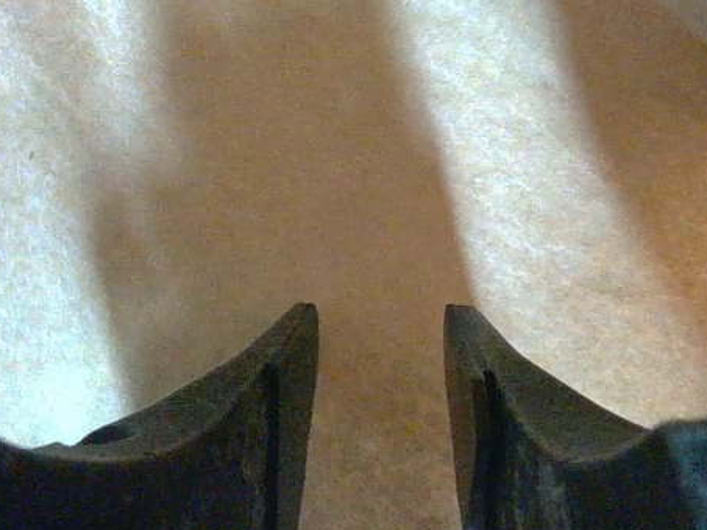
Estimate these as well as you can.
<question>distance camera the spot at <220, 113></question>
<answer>17.2 centimeters.</answer>
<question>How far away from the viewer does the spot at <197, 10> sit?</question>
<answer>17.2 centimeters.</answer>
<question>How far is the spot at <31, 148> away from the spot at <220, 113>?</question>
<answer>4.7 centimeters.</answer>
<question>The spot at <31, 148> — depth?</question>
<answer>15.8 centimeters.</answer>
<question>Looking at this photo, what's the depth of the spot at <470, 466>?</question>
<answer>10.3 centimeters.</answer>
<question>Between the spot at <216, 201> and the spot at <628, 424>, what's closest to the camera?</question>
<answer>The spot at <628, 424>.</answer>
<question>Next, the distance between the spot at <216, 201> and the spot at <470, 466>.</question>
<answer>10.1 centimeters.</answer>
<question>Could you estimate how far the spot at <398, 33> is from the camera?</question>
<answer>18.9 centimeters.</answer>
